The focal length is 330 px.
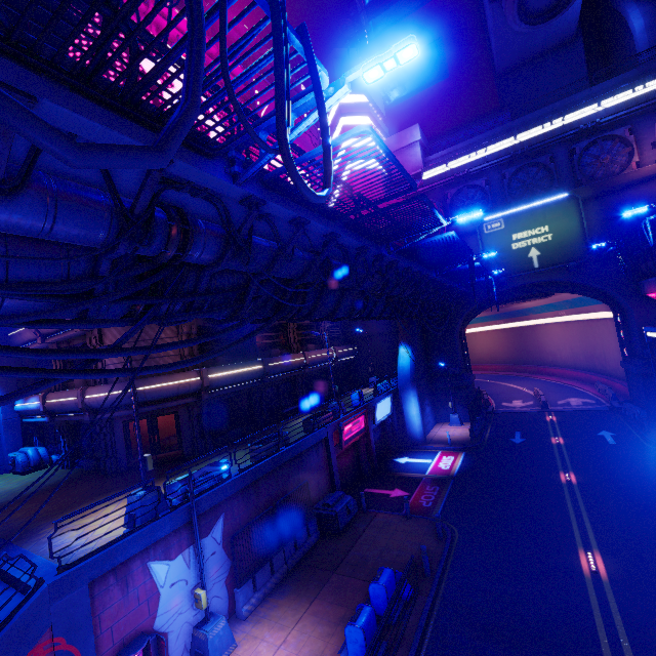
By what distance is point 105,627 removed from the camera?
8734mm

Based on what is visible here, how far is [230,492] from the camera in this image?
40.8 feet

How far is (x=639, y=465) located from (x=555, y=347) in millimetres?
32074

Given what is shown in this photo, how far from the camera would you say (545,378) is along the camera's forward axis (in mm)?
46188

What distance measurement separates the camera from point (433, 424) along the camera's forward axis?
31219 millimetres

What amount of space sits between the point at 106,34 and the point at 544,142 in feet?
117

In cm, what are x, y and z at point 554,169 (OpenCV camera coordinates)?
(2012, -1410, 2920)

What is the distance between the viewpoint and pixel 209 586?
11.4 meters

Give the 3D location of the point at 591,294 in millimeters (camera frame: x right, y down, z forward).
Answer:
(22946, -2896, 28516)

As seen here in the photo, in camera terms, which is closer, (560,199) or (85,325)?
(85,325)

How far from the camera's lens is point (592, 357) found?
126 ft

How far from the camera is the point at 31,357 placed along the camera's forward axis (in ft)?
14.3

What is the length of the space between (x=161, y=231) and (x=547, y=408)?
37.1 meters

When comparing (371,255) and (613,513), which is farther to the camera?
(613,513)

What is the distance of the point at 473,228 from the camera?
30.5 metres

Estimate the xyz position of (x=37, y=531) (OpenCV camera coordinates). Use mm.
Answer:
(-10251, 7177, 11570)

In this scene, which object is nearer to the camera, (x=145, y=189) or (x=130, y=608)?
(x=145, y=189)

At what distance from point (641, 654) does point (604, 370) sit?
1415 inches

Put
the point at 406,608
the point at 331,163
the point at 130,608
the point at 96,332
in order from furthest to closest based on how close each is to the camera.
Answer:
the point at 96,332
the point at 406,608
the point at 130,608
the point at 331,163

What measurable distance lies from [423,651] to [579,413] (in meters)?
27.6

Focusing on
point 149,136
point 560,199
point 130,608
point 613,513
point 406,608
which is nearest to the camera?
point 149,136

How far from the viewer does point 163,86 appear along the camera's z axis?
3807mm

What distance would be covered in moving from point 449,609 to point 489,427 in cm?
2081
